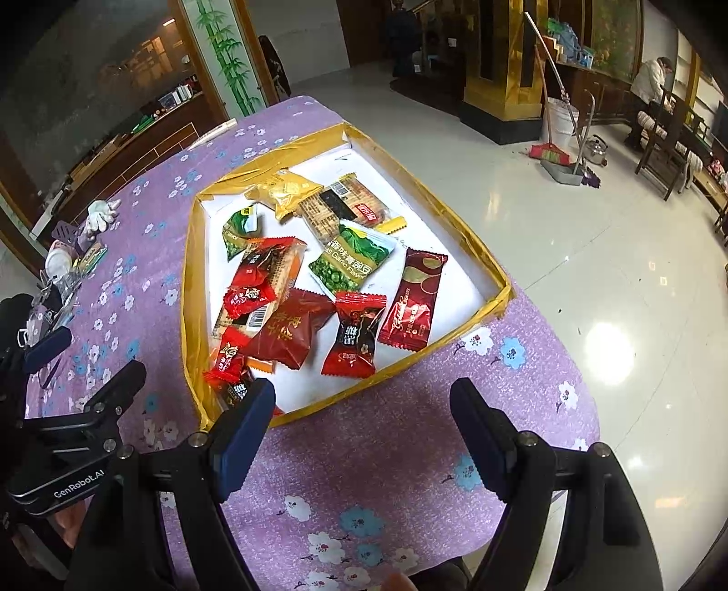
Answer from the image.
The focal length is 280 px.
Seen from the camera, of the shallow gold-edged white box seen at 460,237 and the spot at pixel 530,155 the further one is the spot at pixel 530,155.
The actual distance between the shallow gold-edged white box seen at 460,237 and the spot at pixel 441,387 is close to 11 centimetres.
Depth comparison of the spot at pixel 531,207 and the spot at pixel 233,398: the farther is the spot at pixel 531,207.
